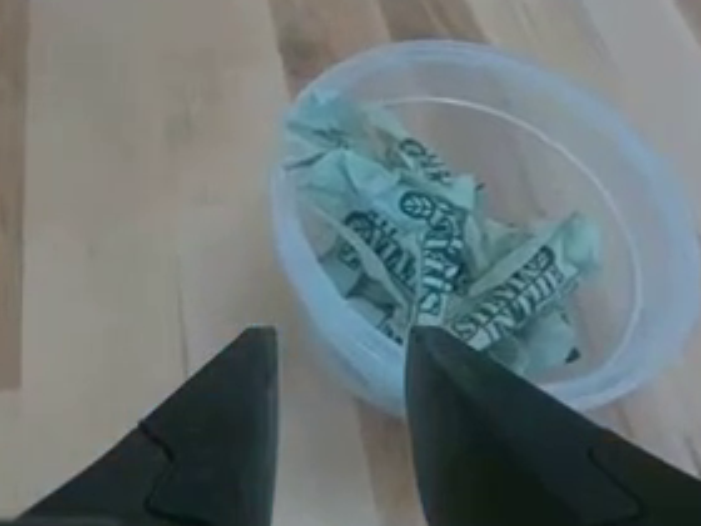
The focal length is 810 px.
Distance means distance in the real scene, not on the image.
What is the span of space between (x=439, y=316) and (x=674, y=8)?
22.9 cm

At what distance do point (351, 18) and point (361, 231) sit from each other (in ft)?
0.448

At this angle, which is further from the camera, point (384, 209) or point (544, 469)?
point (384, 209)

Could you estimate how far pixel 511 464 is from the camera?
2.93 inches

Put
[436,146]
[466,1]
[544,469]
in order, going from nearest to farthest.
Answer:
[544,469]
[436,146]
[466,1]

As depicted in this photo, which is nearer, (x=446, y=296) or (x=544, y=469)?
(x=544, y=469)

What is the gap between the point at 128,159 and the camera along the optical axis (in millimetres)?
249

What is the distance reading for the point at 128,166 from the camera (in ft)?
0.812

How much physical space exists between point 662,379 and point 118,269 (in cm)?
16.2

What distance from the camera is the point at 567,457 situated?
7.3cm

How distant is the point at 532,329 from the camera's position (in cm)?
20.4

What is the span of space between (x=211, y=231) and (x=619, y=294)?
0.376ft

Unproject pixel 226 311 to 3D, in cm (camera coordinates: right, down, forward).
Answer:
(-3.5, 1.4, 23.0)

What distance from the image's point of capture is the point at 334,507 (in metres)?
0.209

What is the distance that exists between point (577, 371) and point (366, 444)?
0.059 metres

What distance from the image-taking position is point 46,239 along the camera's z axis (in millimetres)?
228

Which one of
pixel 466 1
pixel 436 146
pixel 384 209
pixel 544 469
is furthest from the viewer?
pixel 466 1

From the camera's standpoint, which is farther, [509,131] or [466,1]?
[466,1]

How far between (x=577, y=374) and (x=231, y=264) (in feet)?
0.331

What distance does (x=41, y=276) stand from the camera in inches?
8.73

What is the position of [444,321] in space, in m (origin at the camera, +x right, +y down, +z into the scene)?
(0.021, 0.013, 0.193)

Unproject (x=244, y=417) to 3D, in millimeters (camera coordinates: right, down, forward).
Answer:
(-10, 15, 78)

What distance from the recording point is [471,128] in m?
0.246
